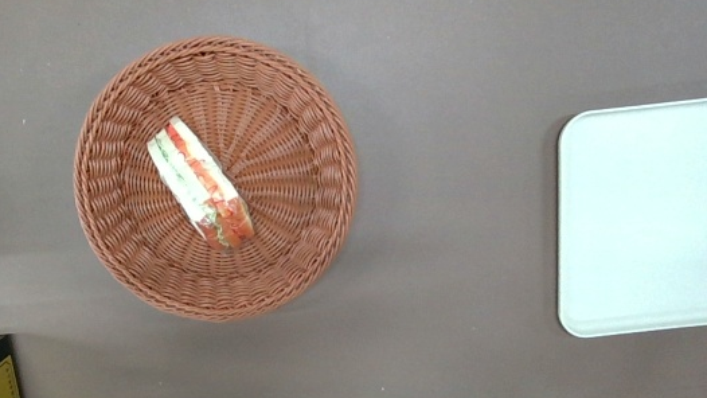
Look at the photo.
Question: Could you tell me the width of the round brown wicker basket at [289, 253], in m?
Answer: 0.291 m

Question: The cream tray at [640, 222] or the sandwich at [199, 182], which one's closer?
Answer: the sandwich

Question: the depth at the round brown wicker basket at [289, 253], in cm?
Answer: 59.0 cm

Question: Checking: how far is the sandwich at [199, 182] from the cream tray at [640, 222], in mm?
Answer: 508 mm

